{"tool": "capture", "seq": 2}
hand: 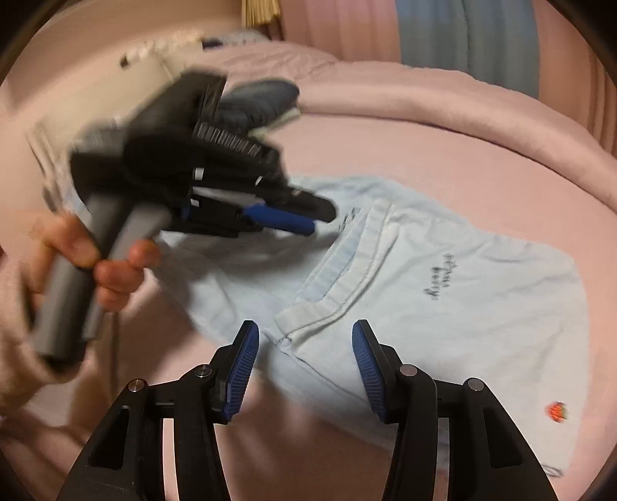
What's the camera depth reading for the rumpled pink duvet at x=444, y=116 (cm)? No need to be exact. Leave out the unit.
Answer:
35
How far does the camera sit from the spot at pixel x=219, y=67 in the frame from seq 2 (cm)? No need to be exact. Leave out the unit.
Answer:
66
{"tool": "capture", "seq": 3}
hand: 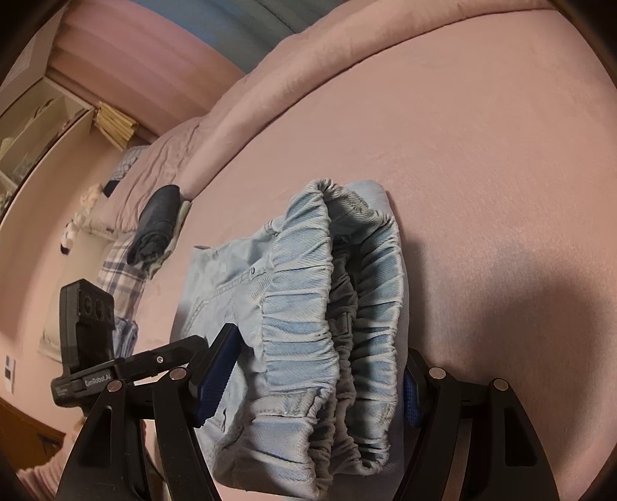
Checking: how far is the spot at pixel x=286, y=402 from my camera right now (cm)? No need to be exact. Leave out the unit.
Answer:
7
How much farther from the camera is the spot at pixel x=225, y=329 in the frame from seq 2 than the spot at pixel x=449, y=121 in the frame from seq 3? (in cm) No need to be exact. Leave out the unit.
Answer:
5
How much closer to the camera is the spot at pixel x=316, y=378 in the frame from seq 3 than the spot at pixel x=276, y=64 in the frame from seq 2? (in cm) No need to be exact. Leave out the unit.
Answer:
68
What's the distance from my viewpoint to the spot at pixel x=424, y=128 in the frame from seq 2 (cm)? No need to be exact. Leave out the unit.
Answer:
39
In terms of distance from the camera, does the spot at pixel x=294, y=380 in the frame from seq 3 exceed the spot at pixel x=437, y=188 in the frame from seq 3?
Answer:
no
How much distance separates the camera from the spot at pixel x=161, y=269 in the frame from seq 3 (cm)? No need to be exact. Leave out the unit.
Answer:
56
